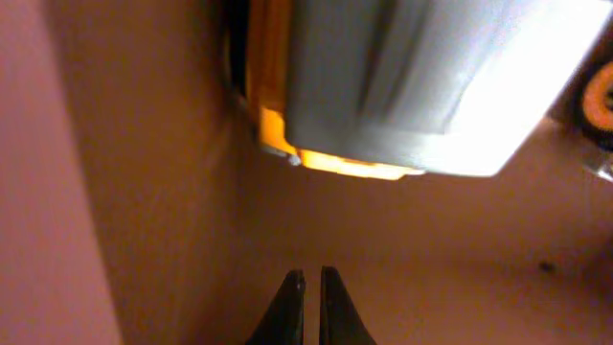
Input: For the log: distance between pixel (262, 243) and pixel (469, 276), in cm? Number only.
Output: 11.2
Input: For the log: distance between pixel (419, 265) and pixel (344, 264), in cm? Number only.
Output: 4.0
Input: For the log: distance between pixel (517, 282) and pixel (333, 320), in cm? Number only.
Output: 15.1
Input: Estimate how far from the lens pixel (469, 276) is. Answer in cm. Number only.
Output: 16.5
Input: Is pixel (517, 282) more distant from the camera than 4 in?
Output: Yes
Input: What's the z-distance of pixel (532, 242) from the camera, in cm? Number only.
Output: 15.9
